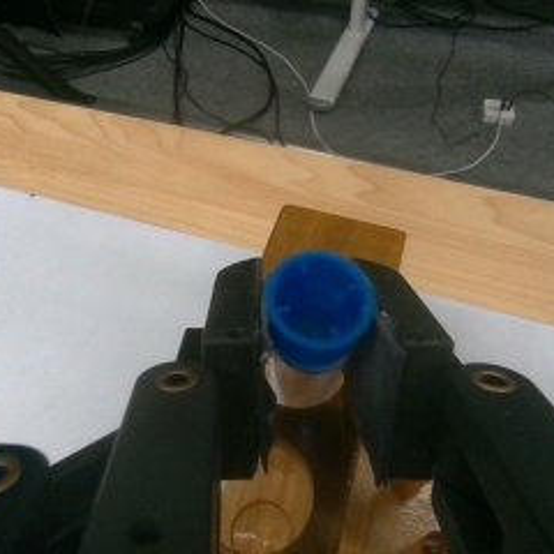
A grasp on the blue cap requires a jaw opening of about 2 centimetres.
